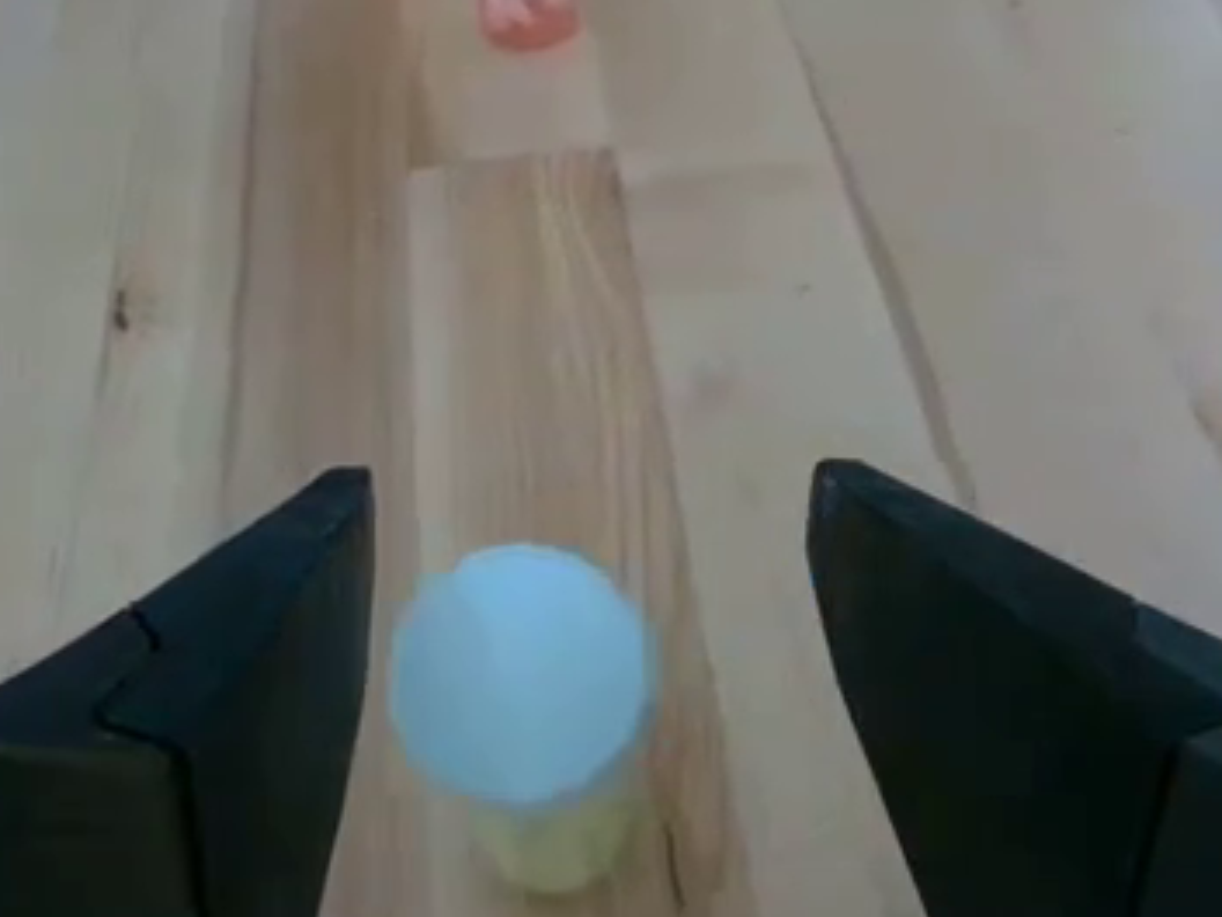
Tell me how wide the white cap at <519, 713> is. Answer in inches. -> 1in
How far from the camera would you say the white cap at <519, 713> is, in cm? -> 11cm
